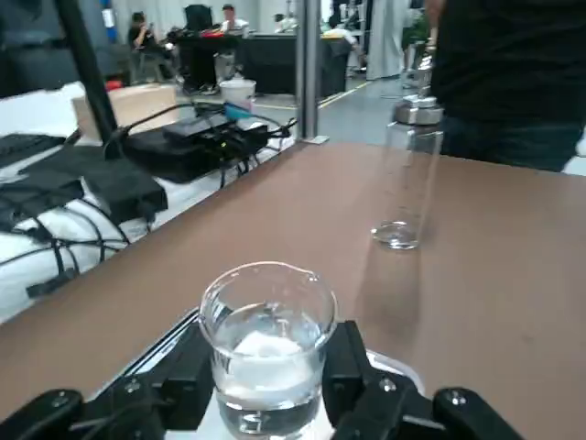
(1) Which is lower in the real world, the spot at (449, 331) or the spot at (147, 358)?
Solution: The spot at (449, 331)
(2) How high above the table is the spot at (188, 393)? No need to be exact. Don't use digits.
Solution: Fifteen centimetres
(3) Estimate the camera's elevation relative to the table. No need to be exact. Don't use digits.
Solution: Twenty-five centimetres
